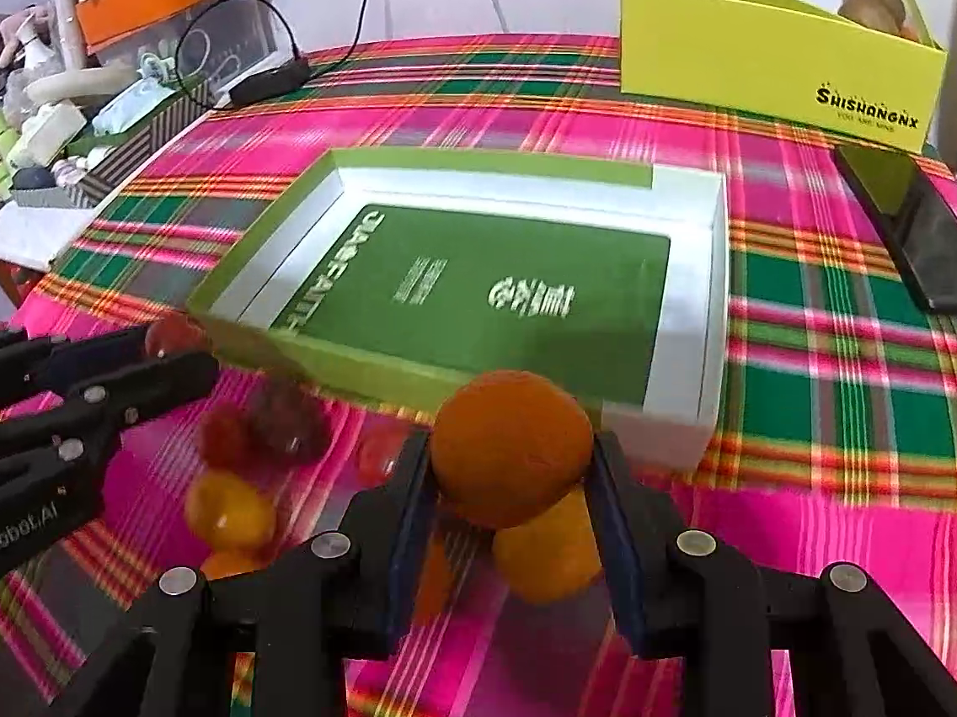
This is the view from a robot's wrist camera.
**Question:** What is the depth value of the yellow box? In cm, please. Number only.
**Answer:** 33.6

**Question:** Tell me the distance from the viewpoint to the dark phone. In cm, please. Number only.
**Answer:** 21.4

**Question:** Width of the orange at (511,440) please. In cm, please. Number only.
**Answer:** 3.4

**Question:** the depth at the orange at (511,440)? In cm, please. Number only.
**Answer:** 10.0

